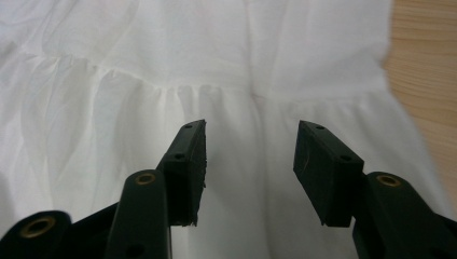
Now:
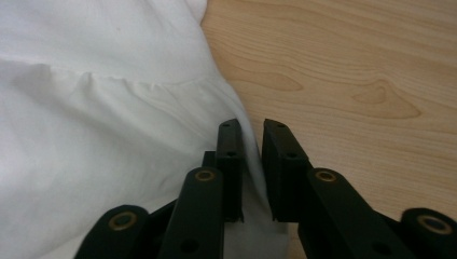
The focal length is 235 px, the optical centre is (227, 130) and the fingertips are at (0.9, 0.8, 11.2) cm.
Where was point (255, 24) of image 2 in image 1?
[419, 61]
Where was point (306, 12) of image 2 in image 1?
out of view
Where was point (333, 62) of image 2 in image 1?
out of view
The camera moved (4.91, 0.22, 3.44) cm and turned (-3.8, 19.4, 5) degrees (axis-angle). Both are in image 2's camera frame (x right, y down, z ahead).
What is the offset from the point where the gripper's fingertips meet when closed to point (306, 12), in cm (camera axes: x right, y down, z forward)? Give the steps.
Match in image 1: out of view, so can't triangulate
Estimated depth ≈ 15.4 cm
Right of the camera = (x - centre x) · depth / focal length = (306 - 227) · 15.4 / 235 = 5.2 cm
Down from the camera = (y - centre y) · depth / focal length = (12 - 130) · 15.4 / 235 = -7.7 cm
Offset = (right, down, depth) - fingertips = (5.2, -7.7, 15.4) - (0.9, 0.8, 11.2) = (4.3, -8.5, 4.2) cm
Between the fingers? no
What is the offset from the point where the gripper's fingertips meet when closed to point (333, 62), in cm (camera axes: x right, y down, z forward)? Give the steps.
Match in image 1: out of view, so can't triangulate
Estimated depth ≈ 13.9 cm
Right of the camera = (x - centre x) · depth / focal length = (333 - 227) · 13.9 / 235 = 6.3 cm
Down from the camera = (y - centre y) · depth / focal length = (62 - 130) · 13.9 / 235 = -4.0 cm
Offset = (right, down, depth) - fingertips = (6.3, -4.0, 13.9) - (0.9, 0.8, 11.2) = (5.4, -4.8, 2.7) cm
Between the fingers? no
